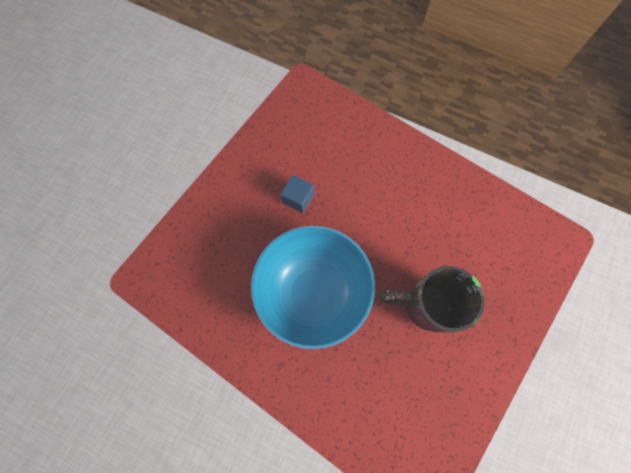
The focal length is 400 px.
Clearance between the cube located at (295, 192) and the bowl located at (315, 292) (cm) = 4.2
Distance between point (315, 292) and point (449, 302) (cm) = 17.1
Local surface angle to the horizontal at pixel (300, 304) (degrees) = 1
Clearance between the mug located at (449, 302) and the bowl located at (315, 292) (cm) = 0.7
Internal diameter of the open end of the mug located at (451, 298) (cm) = 6.4
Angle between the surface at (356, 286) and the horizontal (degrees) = 53
